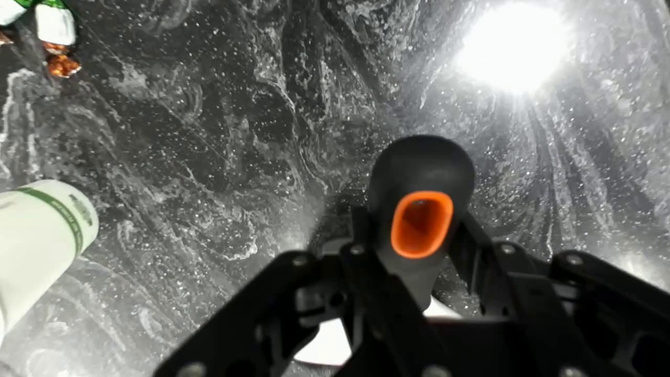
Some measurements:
### For my lab report, what is the width of the orange-lined hollow?
2.2 centimetres

### Camera distance of the orange-lined hollow?
14.9 centimetres

